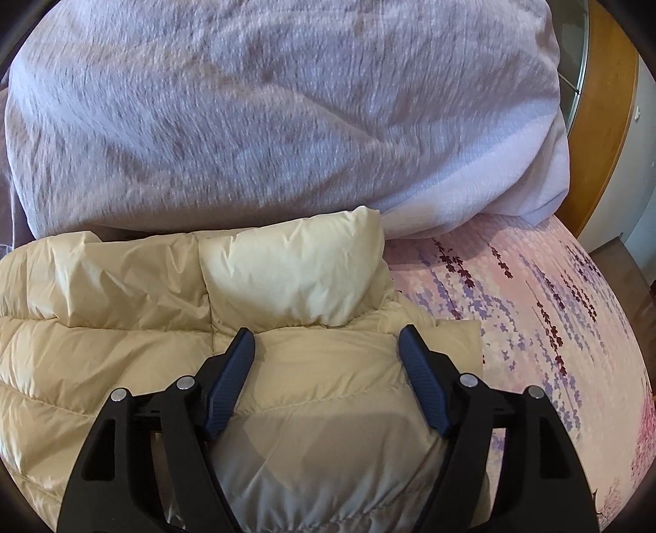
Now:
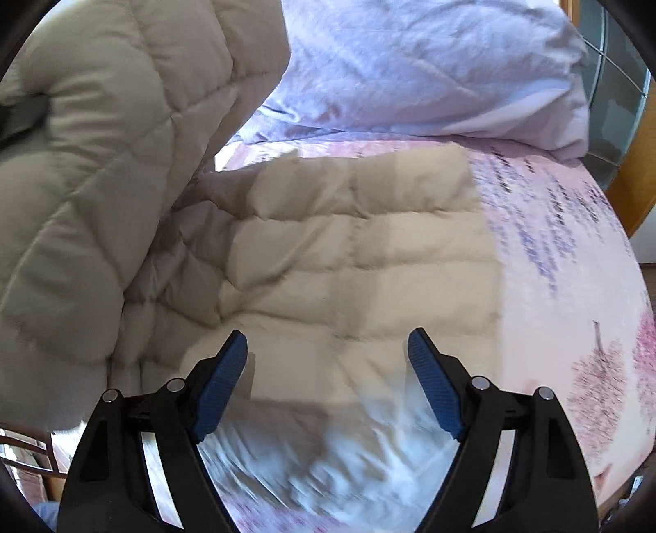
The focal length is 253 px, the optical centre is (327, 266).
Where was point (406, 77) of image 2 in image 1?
[232, 144]
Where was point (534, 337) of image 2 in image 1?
out of view
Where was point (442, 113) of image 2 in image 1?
[333, 210]
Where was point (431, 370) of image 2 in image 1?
on the gripper
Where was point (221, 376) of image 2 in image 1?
on the gripper
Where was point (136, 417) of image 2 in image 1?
on the gripper
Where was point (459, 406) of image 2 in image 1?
on the gripper
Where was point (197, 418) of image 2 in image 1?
on the gripper
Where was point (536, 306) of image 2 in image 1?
out of view
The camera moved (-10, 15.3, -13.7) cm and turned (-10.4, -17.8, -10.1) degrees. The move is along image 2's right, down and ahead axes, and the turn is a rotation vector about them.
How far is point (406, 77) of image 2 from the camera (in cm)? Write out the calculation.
Same point in image 1: (232, 144)
Lens distortion: too large to triangulate
Depth by eye ≈ 23.8 cm
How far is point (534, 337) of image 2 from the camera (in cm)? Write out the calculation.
Same point in image 1: out of view, so can't triangulate
Depth by eye ≈ 15.6 cm
